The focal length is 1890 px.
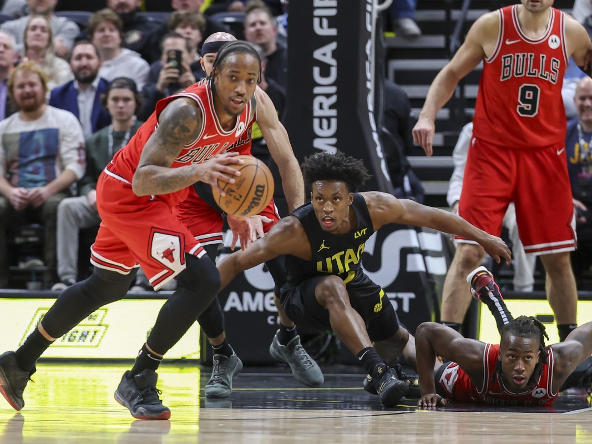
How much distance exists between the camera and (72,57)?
16.8 metres

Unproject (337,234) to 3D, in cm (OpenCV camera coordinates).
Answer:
(22, 7, 1005)

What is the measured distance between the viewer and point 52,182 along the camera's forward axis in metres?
15.5

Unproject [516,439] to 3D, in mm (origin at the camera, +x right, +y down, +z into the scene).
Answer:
(756, 746, 6478)

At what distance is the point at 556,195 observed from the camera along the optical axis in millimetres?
11025

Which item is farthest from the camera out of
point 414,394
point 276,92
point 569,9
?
point 569,9

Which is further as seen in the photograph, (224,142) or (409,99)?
(409,99)

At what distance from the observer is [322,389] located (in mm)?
10937

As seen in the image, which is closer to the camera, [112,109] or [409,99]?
[112,109]

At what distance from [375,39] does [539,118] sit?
336cm

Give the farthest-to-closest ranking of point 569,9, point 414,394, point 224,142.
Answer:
1. point 569,9
2. point 414,394
3. point 224,142

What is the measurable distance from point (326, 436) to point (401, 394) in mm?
2450

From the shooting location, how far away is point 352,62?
13.2 meters

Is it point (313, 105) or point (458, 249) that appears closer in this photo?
point (458, 249)

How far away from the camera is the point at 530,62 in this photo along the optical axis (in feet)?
36.1

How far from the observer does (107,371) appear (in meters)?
12.7

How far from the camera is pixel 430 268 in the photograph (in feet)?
43.4

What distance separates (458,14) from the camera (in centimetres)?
1963

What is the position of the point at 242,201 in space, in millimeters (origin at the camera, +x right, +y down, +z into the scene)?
(-219, -83, 7798)

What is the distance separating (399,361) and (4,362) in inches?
134

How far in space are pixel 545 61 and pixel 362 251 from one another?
164cm

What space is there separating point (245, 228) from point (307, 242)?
885 mm

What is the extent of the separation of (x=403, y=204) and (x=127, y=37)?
30.3 ft
